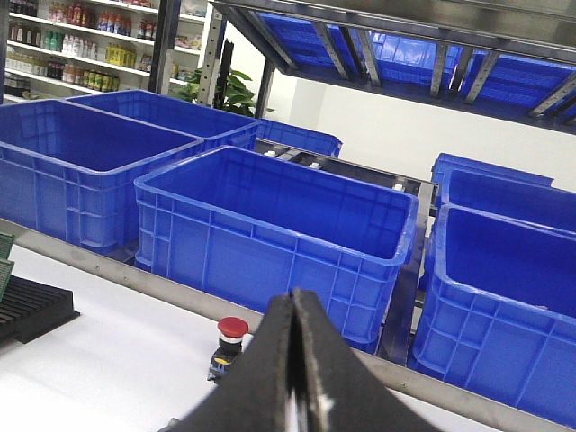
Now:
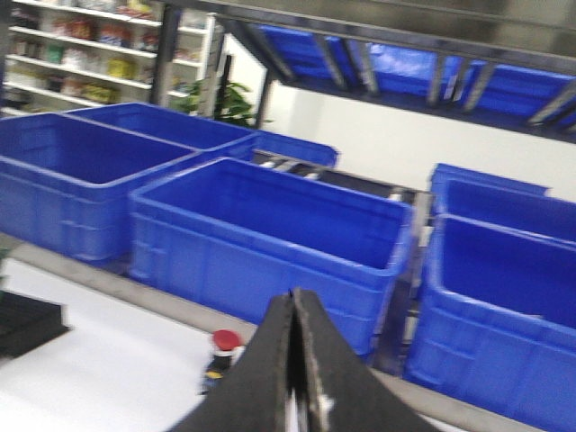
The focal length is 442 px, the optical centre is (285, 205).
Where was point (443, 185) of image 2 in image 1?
[446, 176]
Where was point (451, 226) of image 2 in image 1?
[454, 216]
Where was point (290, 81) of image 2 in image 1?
[290, 70]
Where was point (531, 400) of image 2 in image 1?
[536, 389]
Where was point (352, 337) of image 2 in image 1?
[358, 326]
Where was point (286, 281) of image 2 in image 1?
[291, 269]
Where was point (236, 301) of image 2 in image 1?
[241, 290]
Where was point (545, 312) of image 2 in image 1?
[551, 303]
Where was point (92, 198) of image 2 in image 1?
[95, 185]
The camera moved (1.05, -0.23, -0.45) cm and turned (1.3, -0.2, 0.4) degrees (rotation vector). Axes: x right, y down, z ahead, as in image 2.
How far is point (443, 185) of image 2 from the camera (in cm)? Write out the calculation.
In image 1: (446, 176)
Lens distortion: small
Without the rotation = (446, 176) rotated by (-1.3, 0.2, -0.4) degrees = (447, 185)
Parallax in x = 447 − 443 = 4 px, too small to triangulate
Depth by eye ≈ 106.8 cm
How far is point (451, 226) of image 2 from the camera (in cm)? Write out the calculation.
In image 1: (454, 216)
Lens distortion: small
Without the rotation = (454, 216) rotated by (-1.3, 0.2, -0.4) degrees = (456, 225)
Parallax in x = 456 − 451 = 5 px, too small to triangulate
Depth by eye ≈ 84.6 cm
